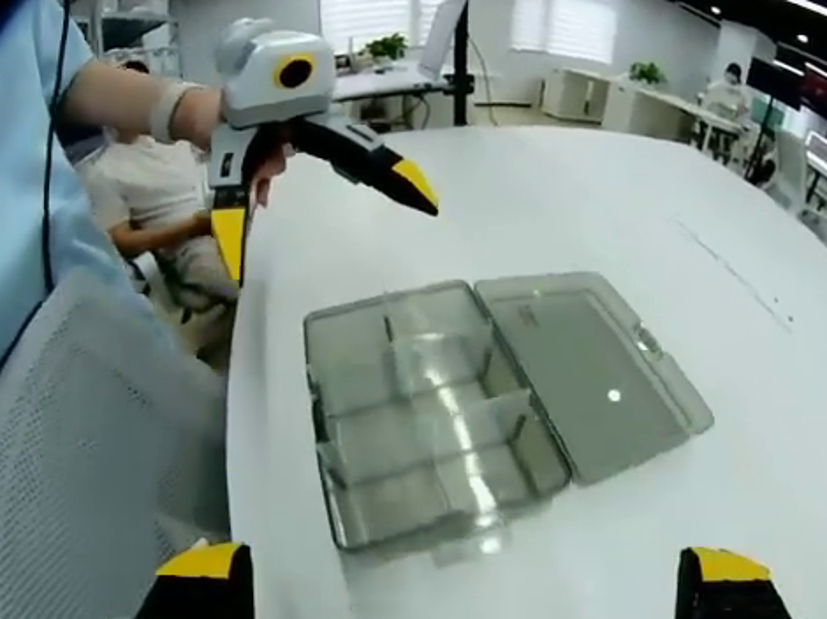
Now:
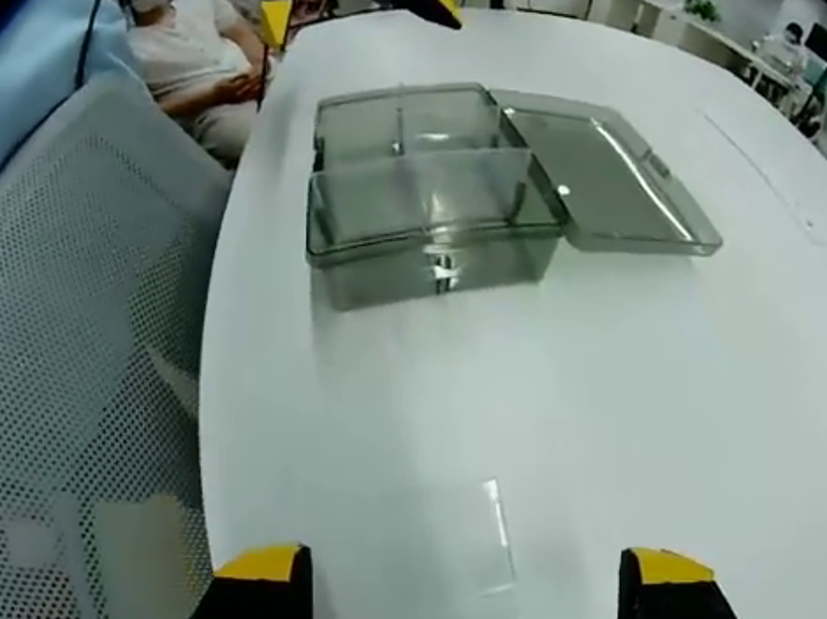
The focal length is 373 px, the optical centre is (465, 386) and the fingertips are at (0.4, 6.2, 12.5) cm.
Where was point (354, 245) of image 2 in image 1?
[376, 540]
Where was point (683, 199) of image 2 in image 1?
[676, 379]
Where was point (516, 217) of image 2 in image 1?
[518, 441]
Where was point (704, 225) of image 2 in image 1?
[698, 407]
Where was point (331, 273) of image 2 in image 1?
[358, 555]
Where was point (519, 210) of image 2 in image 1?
[521, 433]
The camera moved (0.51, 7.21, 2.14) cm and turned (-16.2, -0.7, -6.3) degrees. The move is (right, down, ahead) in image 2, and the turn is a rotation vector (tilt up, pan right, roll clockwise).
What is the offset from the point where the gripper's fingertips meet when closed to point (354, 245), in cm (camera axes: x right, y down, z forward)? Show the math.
Match in image 1: (376, 540)
Lens distortion: too large to triangulate
Depth ~ 13.4 cm
Right of the camera ~ -4.4 cm
Down from the camera ~ -5.5 cm
Offset = (right, down, depth) - fingertips = (-4.4, -5.5, 13.4) - (0.4, 6.2, 12.5) = (-4.8, -11.7, 0.9) cm
Between the fingers? no
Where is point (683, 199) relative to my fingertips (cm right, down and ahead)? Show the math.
Match in image 1: (676, 379)
Lens distortion: too large to triangulate
Depth ~ 19.6 cm
Right of the camera ~ 14.6 cm
Down from the camera ~ -12.5 cm
Offset = (right, down, depth) - fingertips = (14.6, -12.5, 19.6) - (0.4, 6.2, 12.5) = (14.2, -18.7, 7.1) cm
Between the fingers? no
